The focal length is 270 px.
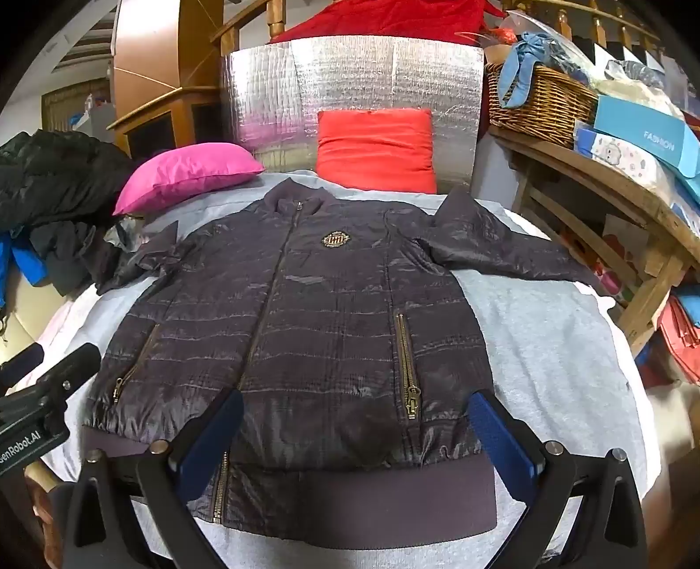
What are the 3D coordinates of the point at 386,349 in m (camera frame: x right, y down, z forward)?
(0.036, 0.064, 0.262)

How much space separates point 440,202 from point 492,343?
45.6 centimetres

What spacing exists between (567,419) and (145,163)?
0.898 meters

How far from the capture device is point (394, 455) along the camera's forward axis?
0.601 feet

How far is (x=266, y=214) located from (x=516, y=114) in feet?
2.456

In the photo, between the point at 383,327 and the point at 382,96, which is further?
the point at 382,96

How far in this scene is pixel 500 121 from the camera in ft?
2.255

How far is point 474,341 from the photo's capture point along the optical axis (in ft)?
0.850

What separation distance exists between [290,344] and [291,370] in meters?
0.031

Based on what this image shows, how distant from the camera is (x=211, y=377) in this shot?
0.226 metres

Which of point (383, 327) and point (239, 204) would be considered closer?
point (383, 327)

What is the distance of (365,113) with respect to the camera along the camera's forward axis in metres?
0.846

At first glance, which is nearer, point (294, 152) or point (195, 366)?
point (195, 366)

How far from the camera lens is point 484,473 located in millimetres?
158

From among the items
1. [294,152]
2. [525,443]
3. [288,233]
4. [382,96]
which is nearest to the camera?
[525,443]

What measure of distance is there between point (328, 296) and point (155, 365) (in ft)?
0.716

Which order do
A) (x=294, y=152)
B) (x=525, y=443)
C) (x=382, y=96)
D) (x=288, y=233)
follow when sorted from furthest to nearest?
1. (x=294, y=152)
2. (x=382, y=96)
3. (x=288, y=233)
4. (x=525, y=443)

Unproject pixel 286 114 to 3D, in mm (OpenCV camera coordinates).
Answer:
(-252, -682, 903)

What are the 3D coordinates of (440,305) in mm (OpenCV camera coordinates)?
(106, 23, 303)

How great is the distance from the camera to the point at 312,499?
0.156 meters

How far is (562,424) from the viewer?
17.5 centimetres

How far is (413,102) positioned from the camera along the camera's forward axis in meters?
0.834

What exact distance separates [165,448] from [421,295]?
11.73 inches
